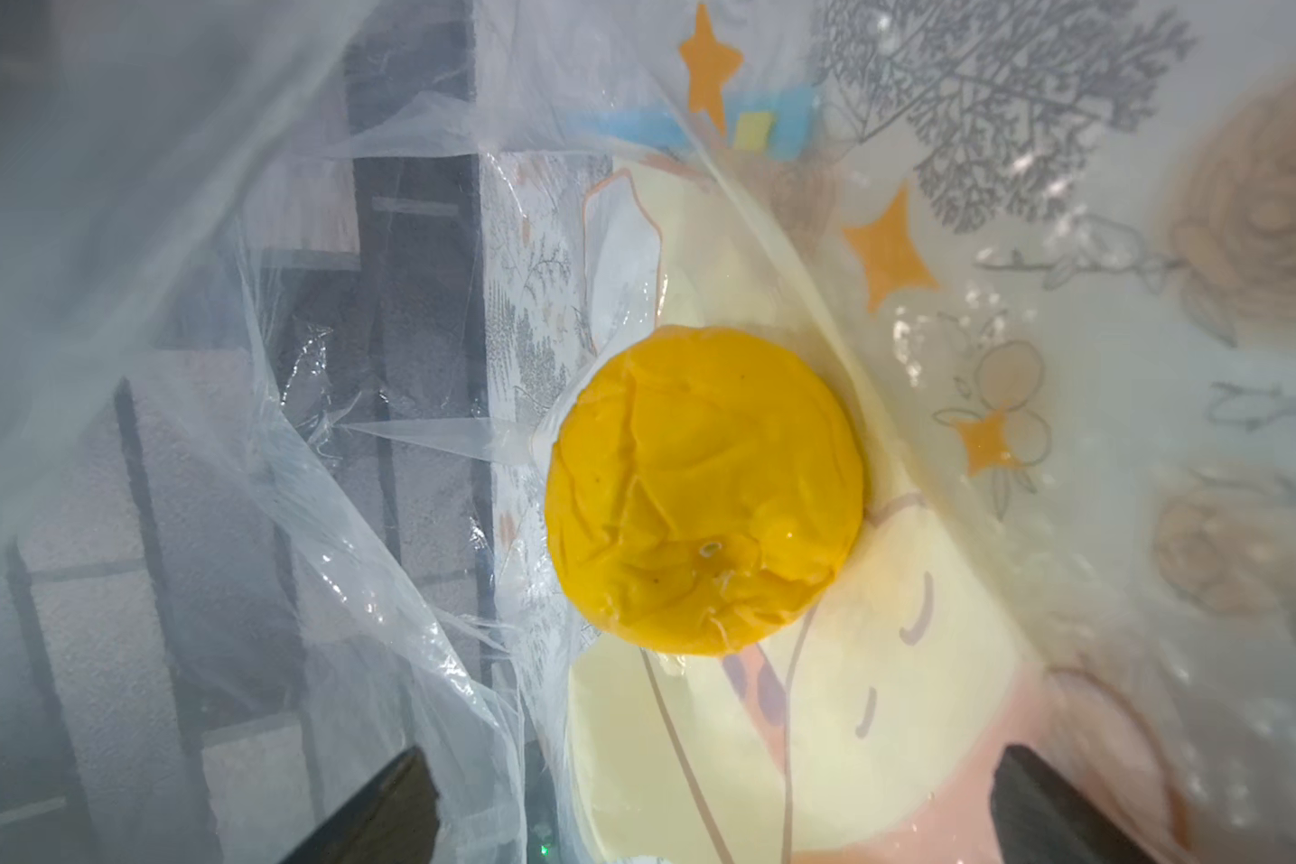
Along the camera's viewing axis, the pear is 11.8 centimeters out.
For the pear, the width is 6.5 centimeters.
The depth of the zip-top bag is 51.1 centimeters.
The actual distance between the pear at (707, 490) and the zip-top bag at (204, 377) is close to 58.0 centimeters.
